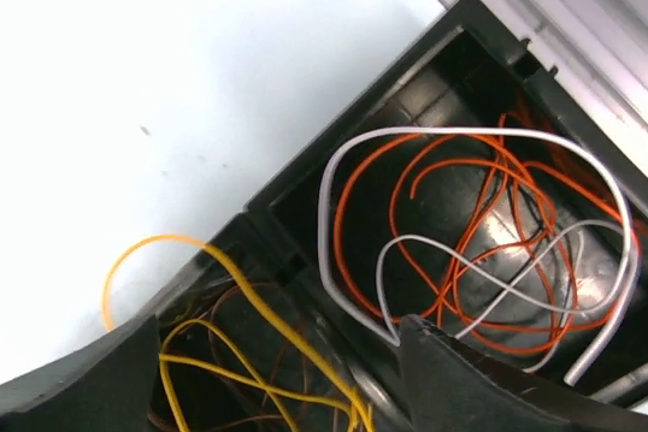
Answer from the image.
1. Fingertips to the black plastic compartment tray near column 466, row 74: how far? In cm, please. Roughly is fine.
14
